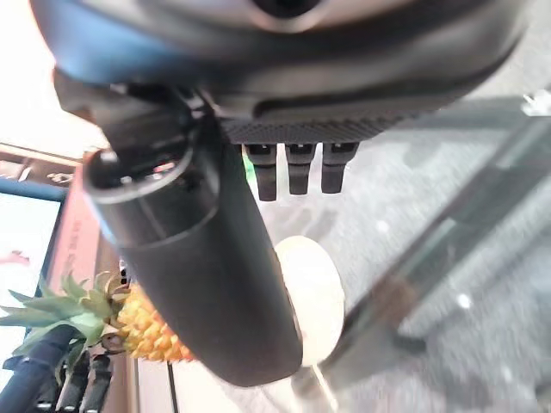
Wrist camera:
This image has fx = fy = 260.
What's the distance from my viewpoint to pixel (464, 276)? Round it. Spell it out.
Twenty-five centimetres
What's the distance from my viewpoint to pixel (225, 227)? Round it. Spell it out.
Seven centimetres
What's the distance from my viewpoint to pixel (514, 261)? Round it. Spell it out.
Twenty-two centimetres
